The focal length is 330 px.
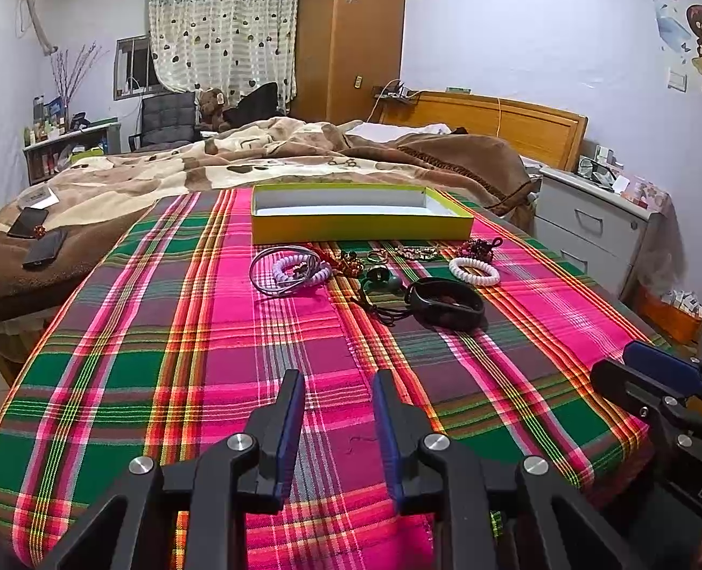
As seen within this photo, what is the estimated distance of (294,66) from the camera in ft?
7.598

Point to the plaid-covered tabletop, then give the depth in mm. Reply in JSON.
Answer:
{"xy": [183, 347], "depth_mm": 202}

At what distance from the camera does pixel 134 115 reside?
197.4 cm

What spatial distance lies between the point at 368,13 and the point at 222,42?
1.203 meters

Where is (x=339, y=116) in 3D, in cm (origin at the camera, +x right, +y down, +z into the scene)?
(-6.9, -115.1, 205.2)

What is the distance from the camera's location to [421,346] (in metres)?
0.226

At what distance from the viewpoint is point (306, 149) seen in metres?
1.225

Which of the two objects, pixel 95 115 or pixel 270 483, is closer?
pixel 270 483

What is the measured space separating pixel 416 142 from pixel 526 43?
0.928 metres

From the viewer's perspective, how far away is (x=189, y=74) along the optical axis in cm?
201.3

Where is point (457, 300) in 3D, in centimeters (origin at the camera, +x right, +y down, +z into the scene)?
(9.5, 1.4, 28.3)

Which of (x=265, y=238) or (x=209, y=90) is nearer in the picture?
(x=265, y=238)

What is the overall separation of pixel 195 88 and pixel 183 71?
0.194 m

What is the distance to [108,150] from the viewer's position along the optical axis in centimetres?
172.4

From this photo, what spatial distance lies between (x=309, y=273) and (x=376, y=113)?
2.214 metres

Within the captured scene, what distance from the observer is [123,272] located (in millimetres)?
281

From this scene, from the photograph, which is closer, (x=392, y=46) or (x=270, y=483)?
(x=270, y=483)

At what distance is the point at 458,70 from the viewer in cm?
159.5
